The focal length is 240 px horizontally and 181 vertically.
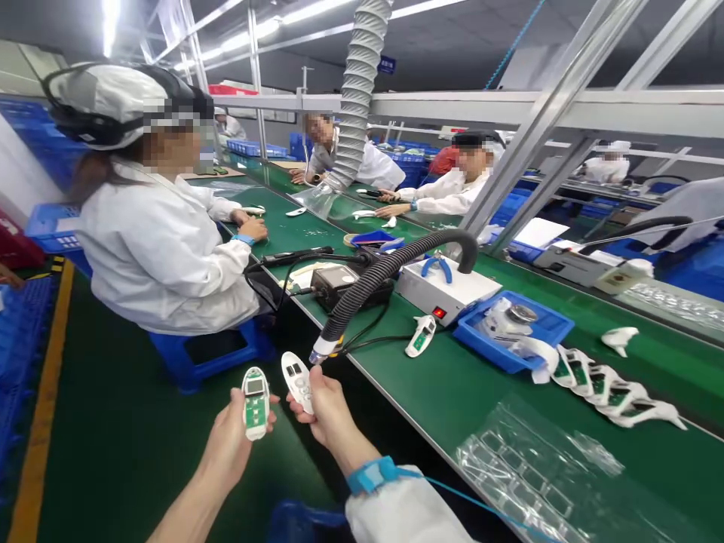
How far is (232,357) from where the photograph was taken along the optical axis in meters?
0.947

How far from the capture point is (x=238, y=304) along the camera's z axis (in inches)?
27.62

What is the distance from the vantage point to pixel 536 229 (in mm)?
1015

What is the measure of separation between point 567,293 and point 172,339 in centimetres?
132.6

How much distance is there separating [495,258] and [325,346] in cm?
81.6

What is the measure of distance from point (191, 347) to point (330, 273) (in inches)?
29.22

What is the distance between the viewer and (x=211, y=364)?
895mm

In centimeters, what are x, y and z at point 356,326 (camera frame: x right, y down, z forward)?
(-1.3, 14.8, 48.0)

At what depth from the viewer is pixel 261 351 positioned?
3.491ft

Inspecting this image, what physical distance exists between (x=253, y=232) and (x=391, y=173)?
138.4cm

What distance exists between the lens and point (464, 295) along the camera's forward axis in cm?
46.7

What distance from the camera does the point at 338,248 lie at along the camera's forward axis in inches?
28.58

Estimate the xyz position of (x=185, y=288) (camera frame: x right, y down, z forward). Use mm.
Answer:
(-391, 50, 484)

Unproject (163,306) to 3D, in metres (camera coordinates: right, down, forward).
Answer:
(-0.499, 0.117, 0.548)

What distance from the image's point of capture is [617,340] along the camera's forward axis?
552 millimetres

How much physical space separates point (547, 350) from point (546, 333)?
0.160m

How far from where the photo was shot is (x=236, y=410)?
0.313 m

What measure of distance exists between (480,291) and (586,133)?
54.1 cm
